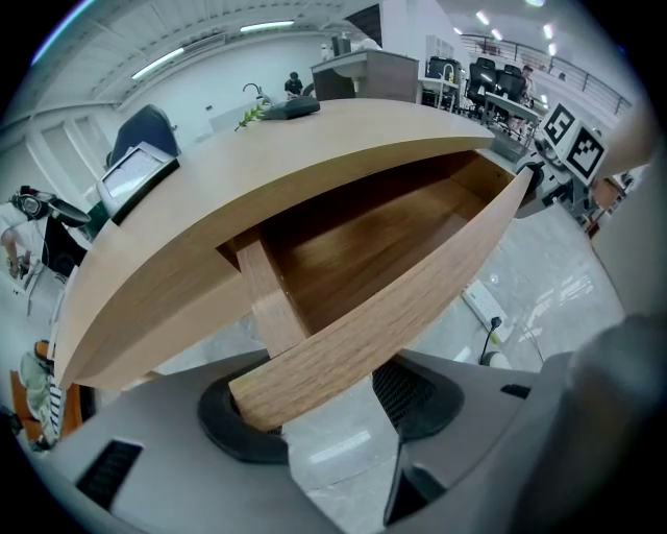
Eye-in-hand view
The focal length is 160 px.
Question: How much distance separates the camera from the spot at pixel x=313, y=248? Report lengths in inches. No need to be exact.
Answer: Looks like 5 in.

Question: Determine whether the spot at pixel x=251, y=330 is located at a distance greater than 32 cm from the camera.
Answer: Yes.

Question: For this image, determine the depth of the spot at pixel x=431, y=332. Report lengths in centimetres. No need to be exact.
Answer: 41 cm.

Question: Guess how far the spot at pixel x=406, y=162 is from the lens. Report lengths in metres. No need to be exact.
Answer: Approximately 0.08 m.

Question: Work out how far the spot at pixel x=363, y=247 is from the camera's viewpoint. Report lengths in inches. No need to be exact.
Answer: The spot at pixel x=363, y=247 sits about 5 in away.

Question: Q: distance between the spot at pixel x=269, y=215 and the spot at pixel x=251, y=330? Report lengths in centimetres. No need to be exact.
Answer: approx 52 cm

